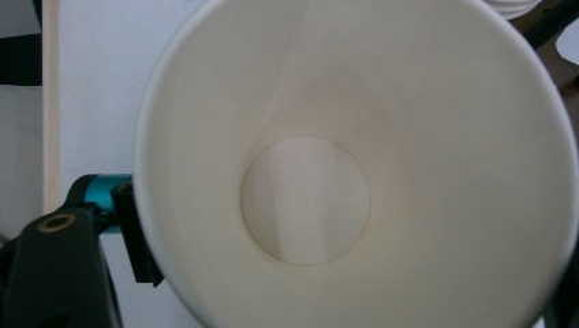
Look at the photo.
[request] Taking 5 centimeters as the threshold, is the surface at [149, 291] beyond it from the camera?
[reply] yes
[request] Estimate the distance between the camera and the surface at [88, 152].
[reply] 12.1 centimeters
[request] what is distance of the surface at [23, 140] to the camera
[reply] 25.9 centimeters
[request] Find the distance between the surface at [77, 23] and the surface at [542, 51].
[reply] 21.9 centimeters
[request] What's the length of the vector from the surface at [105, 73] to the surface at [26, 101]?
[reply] 22.0 centimeters
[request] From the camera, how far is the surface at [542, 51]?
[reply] 14.0 centimeters
